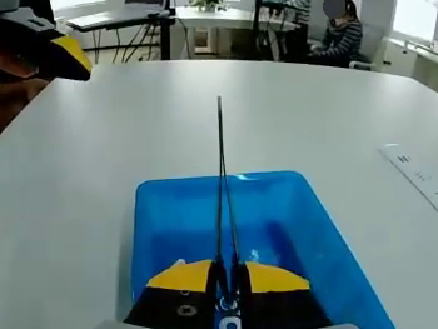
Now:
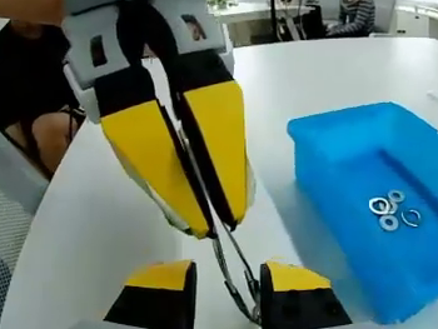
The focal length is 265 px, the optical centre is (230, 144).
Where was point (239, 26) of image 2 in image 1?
[221, 32]
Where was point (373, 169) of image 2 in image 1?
[250, 248]
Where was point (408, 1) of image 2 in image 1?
[400, 35]
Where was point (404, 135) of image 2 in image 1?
[300, 217]
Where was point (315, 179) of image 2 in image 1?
[146, 259]
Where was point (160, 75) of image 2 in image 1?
[101, 78]
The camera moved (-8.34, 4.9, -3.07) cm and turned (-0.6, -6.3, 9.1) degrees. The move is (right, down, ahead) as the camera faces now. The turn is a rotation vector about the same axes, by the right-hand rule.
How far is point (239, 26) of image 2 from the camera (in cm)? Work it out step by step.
Match in image 1: (221, 32)
Lens distortion: too large to triangulate
Estimated depth: about 273.9 cm
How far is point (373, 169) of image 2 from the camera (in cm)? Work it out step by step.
Match in image 1: (250, 248)
Lens distortion: too large to triangulate
Estimated depth: about 21.8 cm
